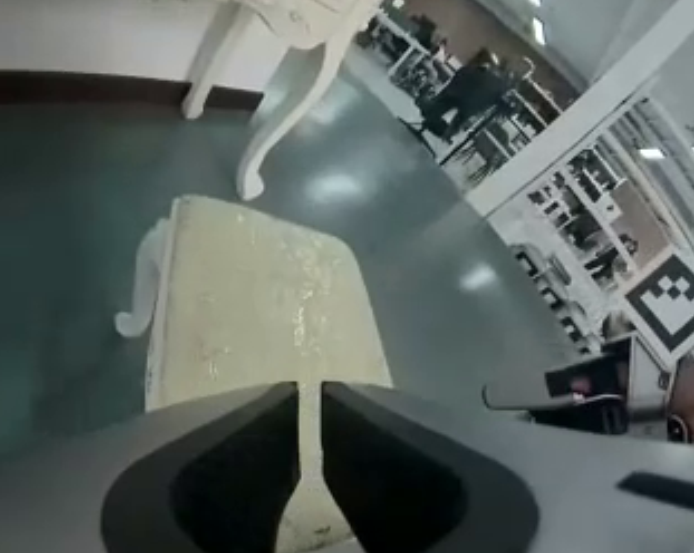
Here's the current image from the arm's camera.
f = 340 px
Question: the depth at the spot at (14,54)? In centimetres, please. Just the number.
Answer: 46.9

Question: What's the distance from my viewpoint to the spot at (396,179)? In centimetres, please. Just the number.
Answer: 192.9

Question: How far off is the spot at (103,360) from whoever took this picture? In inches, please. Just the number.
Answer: 20.5

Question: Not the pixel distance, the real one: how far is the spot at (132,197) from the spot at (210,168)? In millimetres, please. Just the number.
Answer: 294

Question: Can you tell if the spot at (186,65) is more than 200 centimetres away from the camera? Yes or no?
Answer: No

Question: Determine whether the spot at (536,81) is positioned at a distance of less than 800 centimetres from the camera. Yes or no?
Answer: Yes

